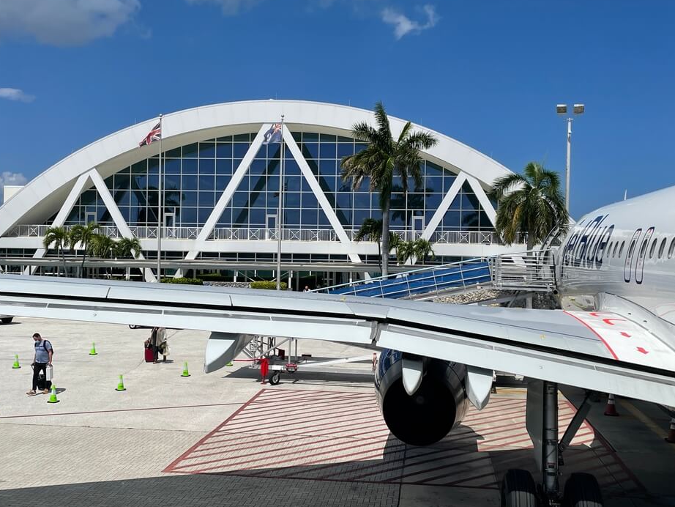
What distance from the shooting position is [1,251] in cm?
5575

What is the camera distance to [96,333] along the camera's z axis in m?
29.7

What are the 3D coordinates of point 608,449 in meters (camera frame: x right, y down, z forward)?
(5.18, 3.74, 12.60)

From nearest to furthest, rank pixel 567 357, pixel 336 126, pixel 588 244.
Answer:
pixel 567 357 → pixel 588 244 → pixel 336 126

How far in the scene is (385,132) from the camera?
3621cm

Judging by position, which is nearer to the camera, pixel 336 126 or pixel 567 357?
pixel 567 357

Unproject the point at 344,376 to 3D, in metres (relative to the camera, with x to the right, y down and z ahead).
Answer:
(0.21, 3.68, 19.73)

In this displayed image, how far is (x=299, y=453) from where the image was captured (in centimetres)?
1206

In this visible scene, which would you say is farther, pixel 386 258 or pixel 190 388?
pixel 386 258

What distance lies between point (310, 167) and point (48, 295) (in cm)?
4955

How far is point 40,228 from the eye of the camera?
56.0 metres

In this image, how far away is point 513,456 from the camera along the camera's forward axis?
11965 mm

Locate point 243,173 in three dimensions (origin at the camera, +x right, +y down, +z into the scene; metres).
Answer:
(-7.67, -6.54, 53.99)

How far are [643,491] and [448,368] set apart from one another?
13.8ft

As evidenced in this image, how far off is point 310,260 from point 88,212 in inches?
784

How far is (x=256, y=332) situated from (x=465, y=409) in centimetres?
405

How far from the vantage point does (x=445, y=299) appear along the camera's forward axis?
27.6m

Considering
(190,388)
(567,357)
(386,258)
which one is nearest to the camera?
(567,357)

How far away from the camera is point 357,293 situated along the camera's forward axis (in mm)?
22732

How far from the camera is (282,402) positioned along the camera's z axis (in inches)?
640

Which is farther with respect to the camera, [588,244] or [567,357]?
[588,244]

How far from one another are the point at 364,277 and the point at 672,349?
45.6m

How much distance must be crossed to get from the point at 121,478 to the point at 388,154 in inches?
1086
